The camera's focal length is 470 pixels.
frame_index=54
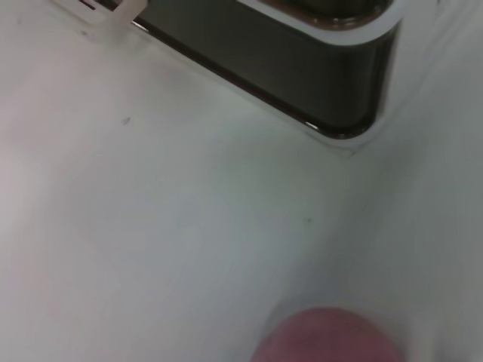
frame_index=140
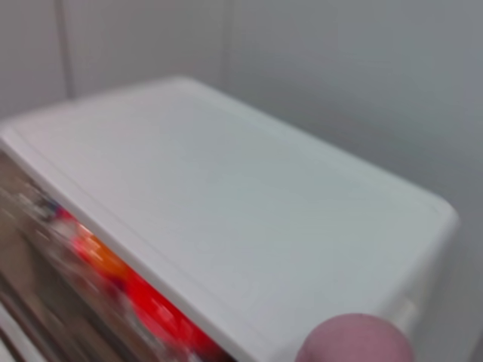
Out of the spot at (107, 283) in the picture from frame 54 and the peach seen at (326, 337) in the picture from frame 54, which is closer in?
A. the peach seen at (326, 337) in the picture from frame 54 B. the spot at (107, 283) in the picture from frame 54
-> A. the peach seen at (326, 337) in the picture from frame 54
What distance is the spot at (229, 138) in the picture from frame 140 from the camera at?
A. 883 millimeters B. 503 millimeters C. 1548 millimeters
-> B. 503 millimeters
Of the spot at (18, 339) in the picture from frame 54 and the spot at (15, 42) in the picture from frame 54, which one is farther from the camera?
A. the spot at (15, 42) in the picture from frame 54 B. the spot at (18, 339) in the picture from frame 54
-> A. the spot at (15, 42) in the picture from frame 54
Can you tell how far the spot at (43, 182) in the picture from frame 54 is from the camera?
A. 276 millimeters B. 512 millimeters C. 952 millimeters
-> A. 276 millimeters
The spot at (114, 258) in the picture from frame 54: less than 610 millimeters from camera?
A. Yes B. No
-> A. Yes
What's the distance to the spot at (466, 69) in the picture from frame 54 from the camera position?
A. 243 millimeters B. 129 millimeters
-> A. 243 millimeters
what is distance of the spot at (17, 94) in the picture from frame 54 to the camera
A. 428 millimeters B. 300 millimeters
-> B. 300 millimeters
